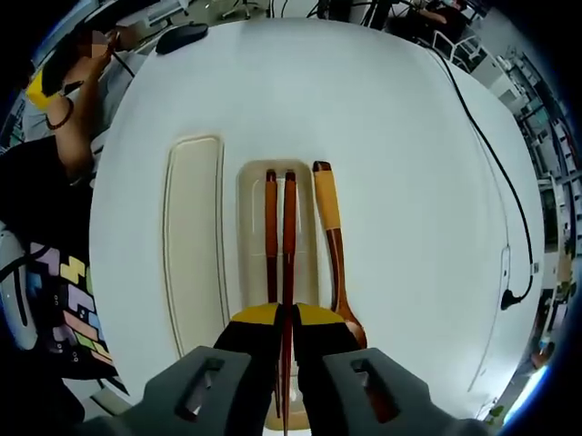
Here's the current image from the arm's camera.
pixel (205, 139) depth value: 15.4 centimetres
pixel (205, 104) depth value: 16.1 centimetres
pixel (440, 207) depth value: 15.3 centimetres
pixel (226, 66) depth value: 17.2 centimetres
pixel (169, 161) depth value: 15.0 centimetres
pixel (443, 213) depth value: 15.2 centimetres
pixel (235, 230) / pixel (169, 161) distance: 9.4 centimetres
depth of pixel (235, 230): 14.2 centimetres
